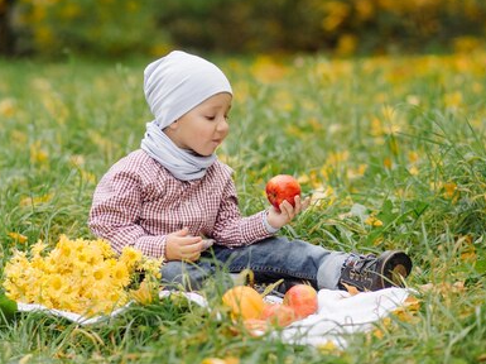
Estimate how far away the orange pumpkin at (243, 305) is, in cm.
244.9
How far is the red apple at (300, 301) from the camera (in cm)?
267.6
